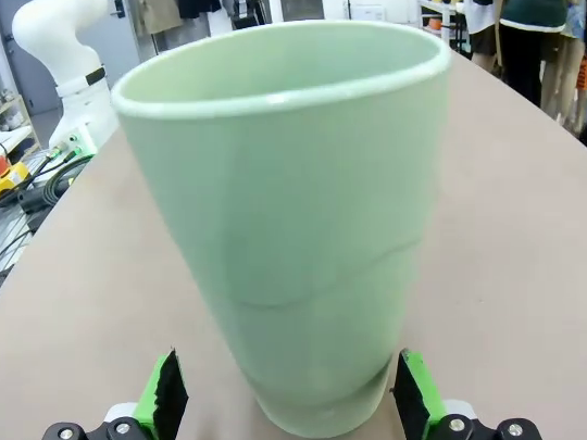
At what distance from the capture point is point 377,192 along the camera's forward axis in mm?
80

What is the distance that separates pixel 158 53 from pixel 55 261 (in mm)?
4069

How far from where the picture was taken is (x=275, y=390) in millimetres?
132

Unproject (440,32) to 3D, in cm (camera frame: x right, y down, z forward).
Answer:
(111.8, -144.4, 264.6)

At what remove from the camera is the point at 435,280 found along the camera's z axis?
0.764ft

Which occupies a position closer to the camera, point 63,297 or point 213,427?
point 213,427

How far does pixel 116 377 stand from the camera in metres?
0.20

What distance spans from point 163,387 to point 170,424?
1.3 cm

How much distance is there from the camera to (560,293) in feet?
0.68

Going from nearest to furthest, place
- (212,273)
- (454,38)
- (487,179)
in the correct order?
(212,273) < (487,179) < (454,38)

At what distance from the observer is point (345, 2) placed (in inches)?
136.48

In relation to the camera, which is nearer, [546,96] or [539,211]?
[539,211]

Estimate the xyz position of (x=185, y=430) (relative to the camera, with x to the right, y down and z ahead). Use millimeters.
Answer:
(-54, 104, 171)

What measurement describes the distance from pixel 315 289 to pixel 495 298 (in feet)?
0.56

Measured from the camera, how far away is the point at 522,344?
0.18 m

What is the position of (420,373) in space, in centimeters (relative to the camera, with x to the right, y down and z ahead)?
(4.2, 4.9, 11.8)

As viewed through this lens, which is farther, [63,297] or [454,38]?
[454,38]

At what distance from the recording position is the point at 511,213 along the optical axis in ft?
0.90

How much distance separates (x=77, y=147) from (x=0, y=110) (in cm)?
254.8

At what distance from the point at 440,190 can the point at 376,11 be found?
12.482 ft

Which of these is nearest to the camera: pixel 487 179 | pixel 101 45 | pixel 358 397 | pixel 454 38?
pixel 358 397

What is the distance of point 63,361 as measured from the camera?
0.21 metres

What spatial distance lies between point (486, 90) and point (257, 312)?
52.9 cm
